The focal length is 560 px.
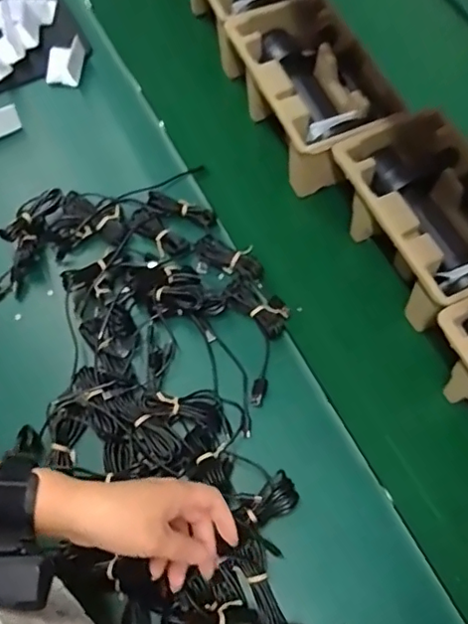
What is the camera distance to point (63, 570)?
0.522m

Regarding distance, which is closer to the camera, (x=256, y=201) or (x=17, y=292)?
(x=17, y=292)

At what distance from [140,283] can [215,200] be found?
24.6cm

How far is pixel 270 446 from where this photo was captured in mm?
597

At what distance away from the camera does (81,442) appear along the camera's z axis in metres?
0.602

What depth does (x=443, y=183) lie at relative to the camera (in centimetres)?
63.5

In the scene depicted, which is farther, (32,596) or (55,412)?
(55,412)

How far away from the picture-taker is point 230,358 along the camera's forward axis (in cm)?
64.1

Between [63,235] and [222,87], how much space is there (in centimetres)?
35.6

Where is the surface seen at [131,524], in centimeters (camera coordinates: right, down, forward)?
(-6.9, 14.4, 37.5)

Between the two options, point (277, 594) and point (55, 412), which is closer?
point (277, 594)

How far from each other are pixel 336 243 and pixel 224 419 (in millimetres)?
298

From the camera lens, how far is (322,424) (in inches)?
23.83

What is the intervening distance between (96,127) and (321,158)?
361 millimetres

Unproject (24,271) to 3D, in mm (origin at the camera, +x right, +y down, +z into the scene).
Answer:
(-253, -48, 689)

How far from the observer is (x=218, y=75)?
884 mm

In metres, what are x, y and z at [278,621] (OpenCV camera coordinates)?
(0.042, 0.288, 0.509)

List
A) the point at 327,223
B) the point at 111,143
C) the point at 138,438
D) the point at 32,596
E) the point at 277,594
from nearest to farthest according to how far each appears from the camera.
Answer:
the point at 32,596, the point at 277,594, the point at 138,438, the point at 327,223, the point at 111,143

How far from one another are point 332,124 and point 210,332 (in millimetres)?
280

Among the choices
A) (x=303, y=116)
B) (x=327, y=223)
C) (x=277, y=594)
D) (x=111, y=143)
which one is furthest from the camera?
(x=111, y=143)

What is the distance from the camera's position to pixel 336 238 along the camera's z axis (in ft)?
2.492

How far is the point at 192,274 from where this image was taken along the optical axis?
668 millimetres

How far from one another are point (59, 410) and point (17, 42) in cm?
55.9
